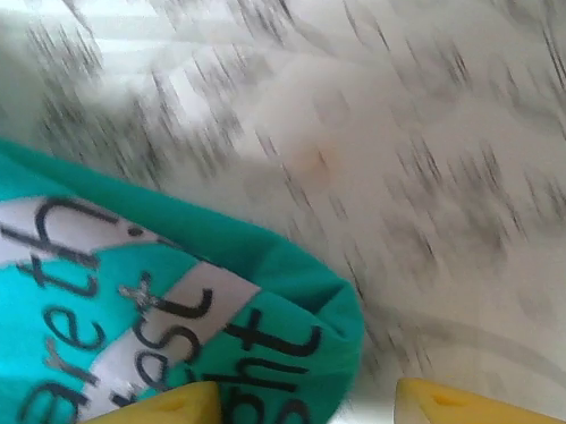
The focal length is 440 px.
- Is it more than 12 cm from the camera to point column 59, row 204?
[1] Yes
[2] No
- 2
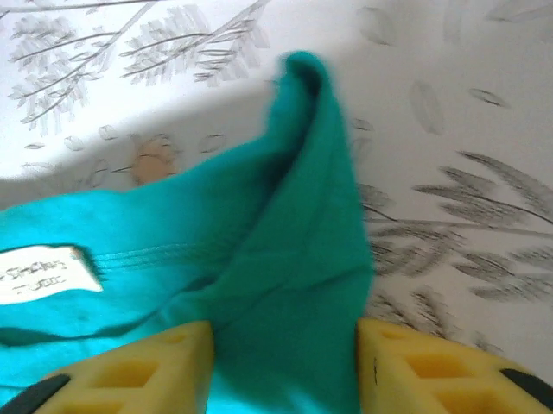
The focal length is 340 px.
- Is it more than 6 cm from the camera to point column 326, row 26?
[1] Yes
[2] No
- 1
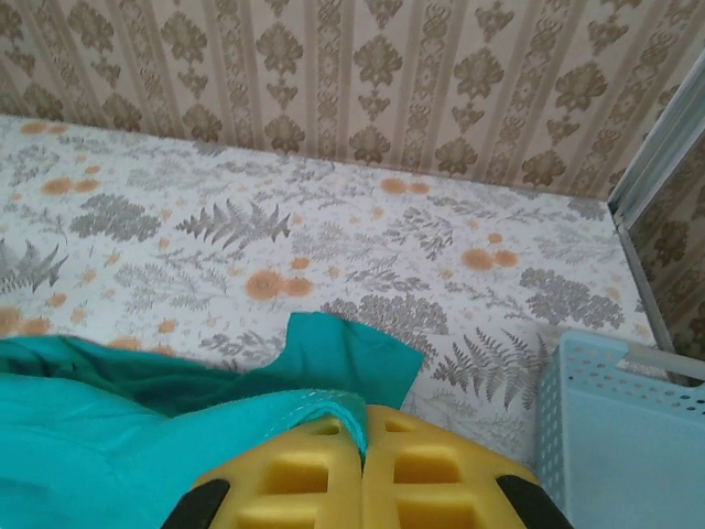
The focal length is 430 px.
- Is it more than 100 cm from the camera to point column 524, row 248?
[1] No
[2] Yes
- 1
